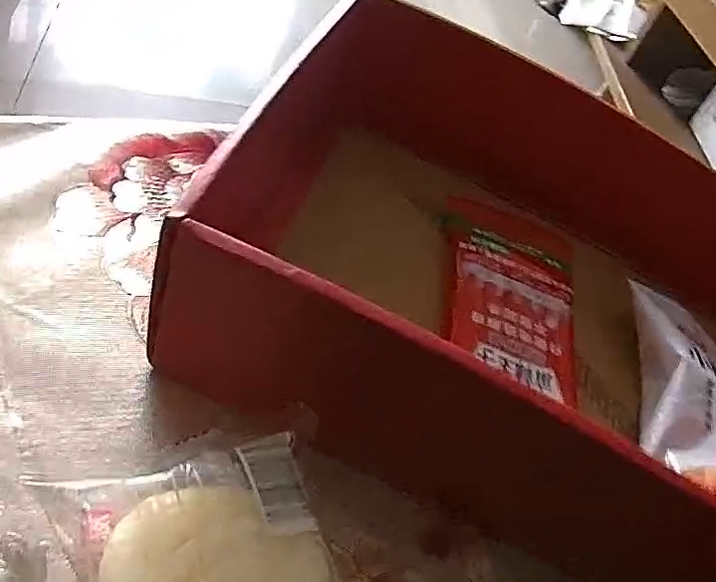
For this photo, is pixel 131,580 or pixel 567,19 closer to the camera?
pixel 131,580
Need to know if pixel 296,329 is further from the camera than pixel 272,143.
no
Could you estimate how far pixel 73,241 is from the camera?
10.0 in
